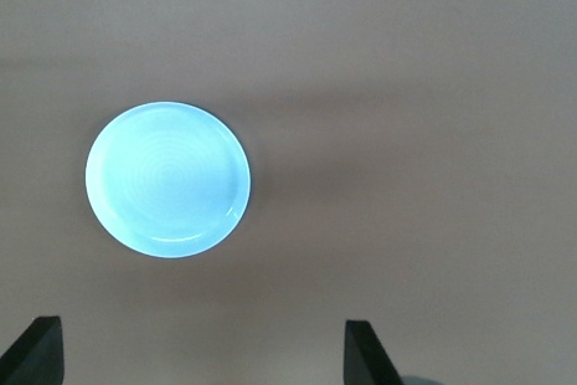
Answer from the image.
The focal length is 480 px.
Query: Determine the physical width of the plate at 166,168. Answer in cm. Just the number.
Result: 18.8
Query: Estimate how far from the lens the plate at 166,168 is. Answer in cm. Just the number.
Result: 55.4
